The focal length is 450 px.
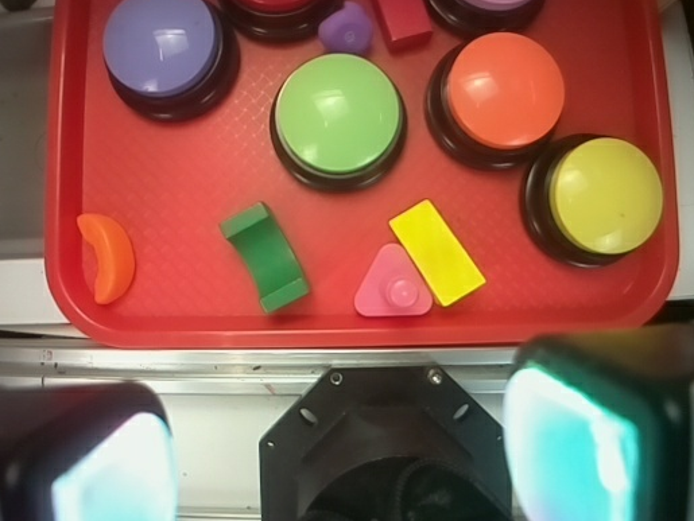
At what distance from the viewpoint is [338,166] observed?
0.256 metres

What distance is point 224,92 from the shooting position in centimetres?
27.9

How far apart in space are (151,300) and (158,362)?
0.039m

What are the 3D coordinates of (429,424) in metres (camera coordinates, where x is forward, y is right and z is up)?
(0.234, 0.043, -0.086)

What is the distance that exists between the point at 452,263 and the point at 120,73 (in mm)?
228

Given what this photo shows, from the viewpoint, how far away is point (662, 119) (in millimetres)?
284

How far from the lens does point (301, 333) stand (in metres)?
0.267

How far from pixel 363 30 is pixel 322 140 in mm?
78

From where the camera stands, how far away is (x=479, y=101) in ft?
0.839

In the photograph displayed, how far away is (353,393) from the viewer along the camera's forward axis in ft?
0.836

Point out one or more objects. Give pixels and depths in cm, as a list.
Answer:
- green block (266, 257): 26.2 cm
- green button (337, 115): 25.2 cm

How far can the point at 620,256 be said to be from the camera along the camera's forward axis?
0.266 metres

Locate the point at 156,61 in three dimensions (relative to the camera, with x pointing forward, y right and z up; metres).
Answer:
(0.255, -0.113, 0.118)

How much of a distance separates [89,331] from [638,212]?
33.9cm

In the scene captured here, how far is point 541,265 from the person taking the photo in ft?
0.933
